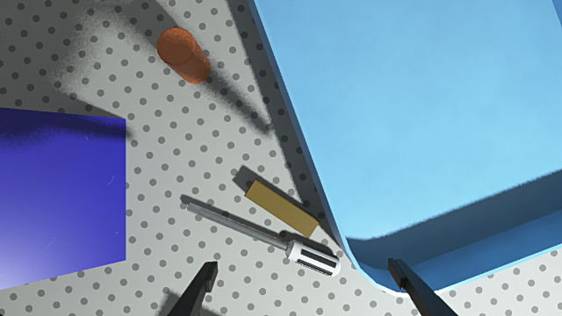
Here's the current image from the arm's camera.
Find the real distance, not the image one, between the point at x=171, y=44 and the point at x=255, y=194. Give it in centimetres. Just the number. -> 11.8
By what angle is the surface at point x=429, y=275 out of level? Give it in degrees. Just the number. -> 90
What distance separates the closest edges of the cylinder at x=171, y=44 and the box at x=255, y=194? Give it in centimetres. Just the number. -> 8.8
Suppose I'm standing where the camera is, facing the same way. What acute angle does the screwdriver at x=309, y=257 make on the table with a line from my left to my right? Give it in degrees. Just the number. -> 23
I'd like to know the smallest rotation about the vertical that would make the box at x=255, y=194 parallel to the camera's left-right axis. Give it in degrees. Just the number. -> 33
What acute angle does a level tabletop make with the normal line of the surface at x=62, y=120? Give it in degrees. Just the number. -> 43
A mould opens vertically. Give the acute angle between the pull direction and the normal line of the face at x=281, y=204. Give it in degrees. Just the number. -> 1
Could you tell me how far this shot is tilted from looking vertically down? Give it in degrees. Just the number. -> 1
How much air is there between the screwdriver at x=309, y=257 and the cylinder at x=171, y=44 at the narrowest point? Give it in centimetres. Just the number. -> 9.4
